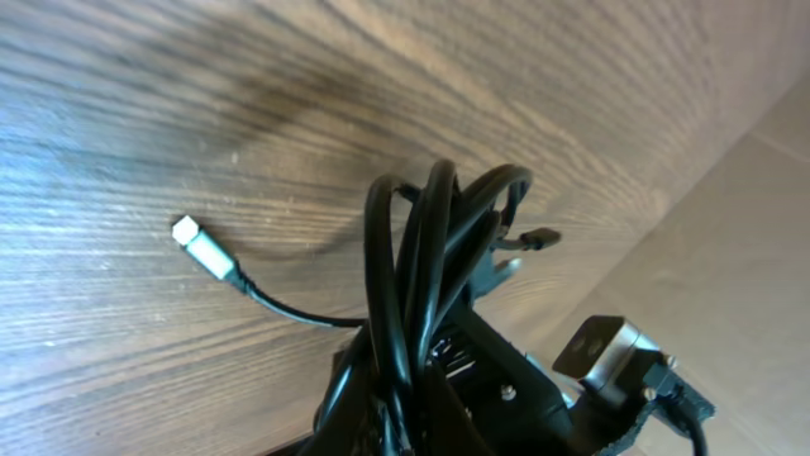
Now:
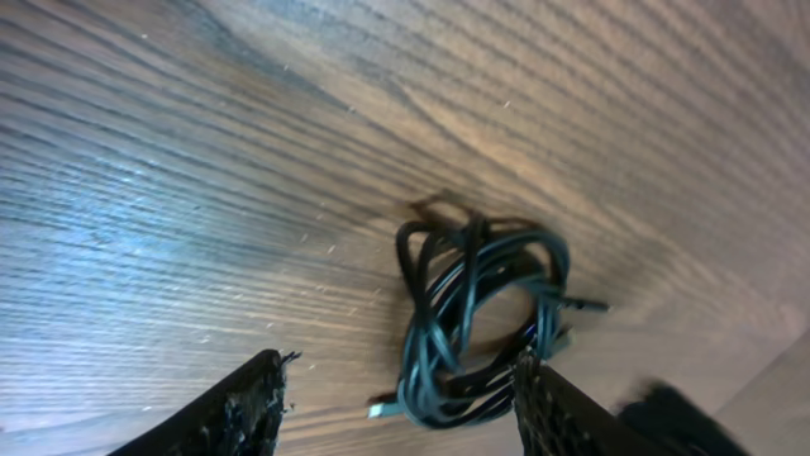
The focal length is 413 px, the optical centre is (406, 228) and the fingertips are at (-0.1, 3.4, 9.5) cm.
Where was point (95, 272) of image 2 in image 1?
out of view
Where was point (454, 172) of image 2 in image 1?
[360, 69]
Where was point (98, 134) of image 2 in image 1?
out of view
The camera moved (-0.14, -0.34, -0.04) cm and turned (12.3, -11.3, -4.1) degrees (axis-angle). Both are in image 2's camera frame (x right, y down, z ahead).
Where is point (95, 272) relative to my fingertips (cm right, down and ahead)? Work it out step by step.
Same point in image 1: out of view, so can't triangulate
Depth: about 12.9 cm
Right of the camera: about -9.9 cm
Down from the camera: about 1.4 cm
From the fingertips = (right, down, depth) - fingertips = (-9.9, 1.4, 12.9) - (-0.1, 3.4, 9.5) = (-9.8, -2.0, 3.4) cm
Would the fingertips close on that exact spot? no
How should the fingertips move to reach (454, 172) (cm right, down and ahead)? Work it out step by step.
Same point in image 1: (360, 69)
Lens distortion: small
Without the rotation = (360, 69) rotated by (-12.3, 11.3, 4.1) degrees = (450, 165)
Disparity in y = 165 - 172 = -7 px, too small to triangulate
Depth: about 16.7 cm
Right of the camera = (x - centre x) * depth / focal length = (454 - 406) * 16.7 / 413 = 1.9 cm
Down from the camera = (y - centre y) * depth / focal length = (172 - 228) * 16.7 / 413 = -2.3 cm
From the fingertips = (right, down, depth) - fingertips = (1.9, -2.3, 16.7) - (-0.1, 3.4, 9.5) = (2.0, -5.7, 7.2) cm
Would the fingertips close on that exact spot? no
